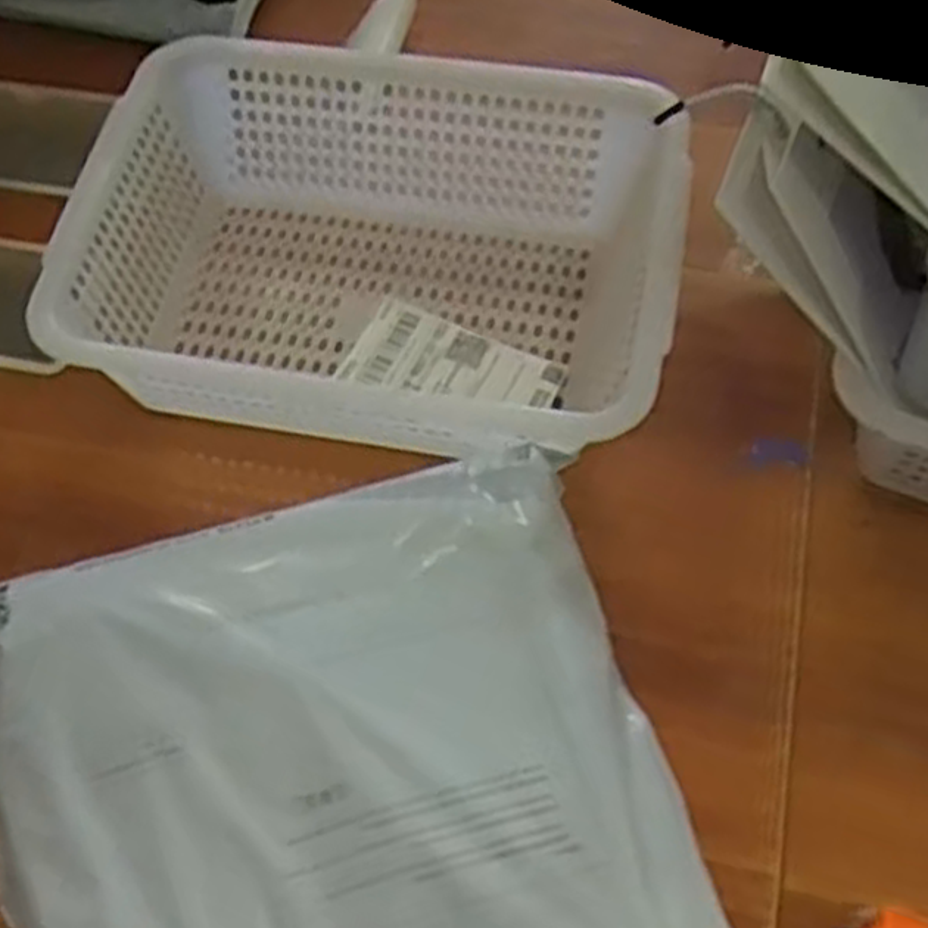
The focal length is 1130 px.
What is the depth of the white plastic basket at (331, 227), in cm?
70.2
